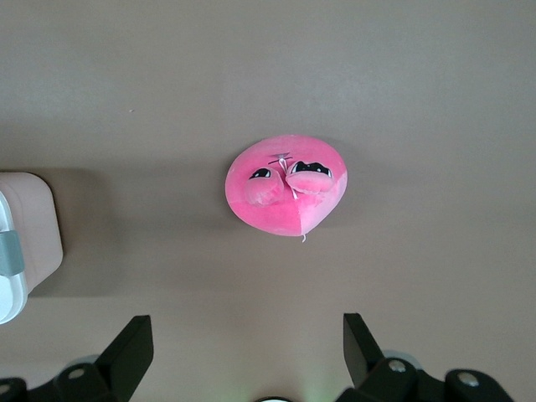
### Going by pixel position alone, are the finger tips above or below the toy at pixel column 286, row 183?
below

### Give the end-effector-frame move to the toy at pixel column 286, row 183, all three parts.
right 3.4 centimetres, then up 5.4 centimetres, then forward 26.2 centimetres

